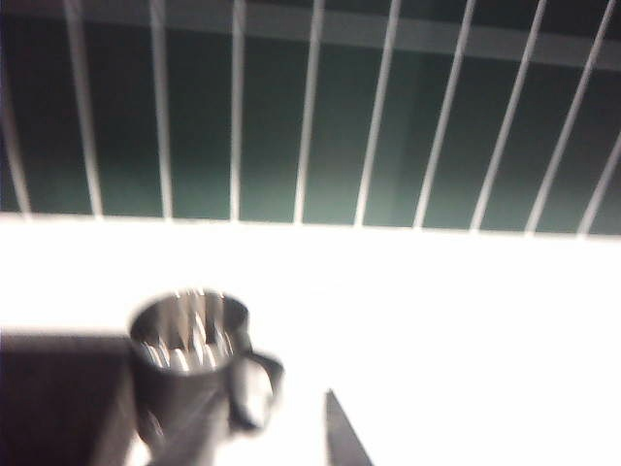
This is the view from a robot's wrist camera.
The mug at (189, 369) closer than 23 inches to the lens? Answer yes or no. Yes.
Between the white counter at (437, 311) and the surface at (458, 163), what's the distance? 6.9 inches.
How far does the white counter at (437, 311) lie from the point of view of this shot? 20.2 inches.
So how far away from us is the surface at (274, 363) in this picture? 11.3 inches.
